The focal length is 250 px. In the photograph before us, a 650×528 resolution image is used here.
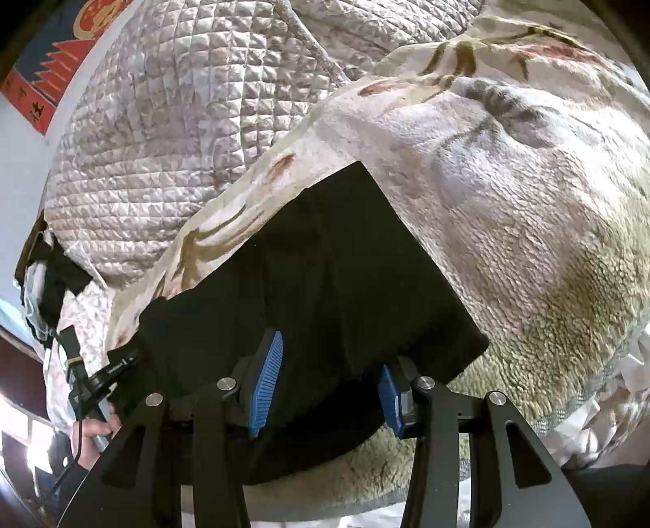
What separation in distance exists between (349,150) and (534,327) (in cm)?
23.8

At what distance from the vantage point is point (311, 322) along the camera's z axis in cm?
14.1

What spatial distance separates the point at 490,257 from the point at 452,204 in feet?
0.155

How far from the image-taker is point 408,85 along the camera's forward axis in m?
0.242

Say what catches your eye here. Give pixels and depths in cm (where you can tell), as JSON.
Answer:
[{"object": "red poster", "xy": [49, 69]}, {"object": "pants", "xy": [345, 276], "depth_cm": 13.9}]

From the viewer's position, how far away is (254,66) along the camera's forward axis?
30.8 cm

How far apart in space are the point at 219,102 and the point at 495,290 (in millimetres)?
462

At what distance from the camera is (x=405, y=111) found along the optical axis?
0.208m

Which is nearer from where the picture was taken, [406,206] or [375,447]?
[375,447]

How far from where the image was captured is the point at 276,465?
0.115 meters

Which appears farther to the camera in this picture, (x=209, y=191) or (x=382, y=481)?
(x=209, y=191)

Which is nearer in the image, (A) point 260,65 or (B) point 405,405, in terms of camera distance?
(B) point 405,405

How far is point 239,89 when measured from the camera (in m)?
0.326

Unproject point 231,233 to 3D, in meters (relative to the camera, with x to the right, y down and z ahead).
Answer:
(-0.122, -0.051, 0.314)

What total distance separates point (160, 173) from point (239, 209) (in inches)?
10.24

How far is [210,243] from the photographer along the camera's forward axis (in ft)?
1.122

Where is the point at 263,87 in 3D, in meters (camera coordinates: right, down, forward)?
(-0.107, -0.331, 0.348)

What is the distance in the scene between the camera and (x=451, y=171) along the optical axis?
0.480 feet
